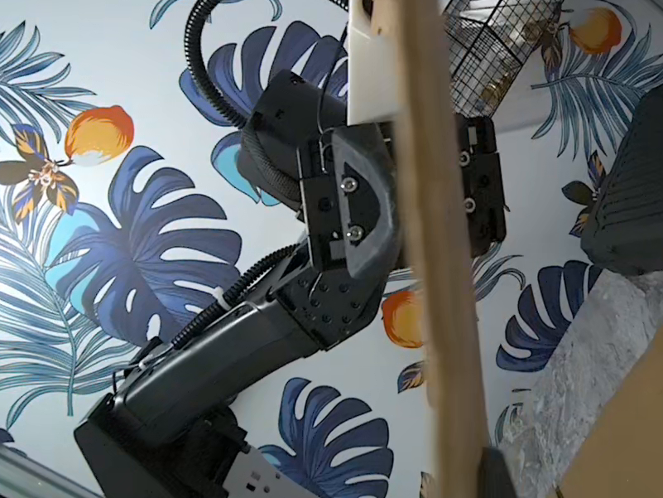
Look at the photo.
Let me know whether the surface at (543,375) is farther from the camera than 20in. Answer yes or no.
Yes.
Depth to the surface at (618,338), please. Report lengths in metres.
Roughly 0.664m.
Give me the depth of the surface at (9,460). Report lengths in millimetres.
Its depth is about 893mm.
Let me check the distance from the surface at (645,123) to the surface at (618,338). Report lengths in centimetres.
Roughly 29.3cm.
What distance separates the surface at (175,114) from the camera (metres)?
Estimated at 0.826m.
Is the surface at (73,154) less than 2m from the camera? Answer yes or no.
Yes.
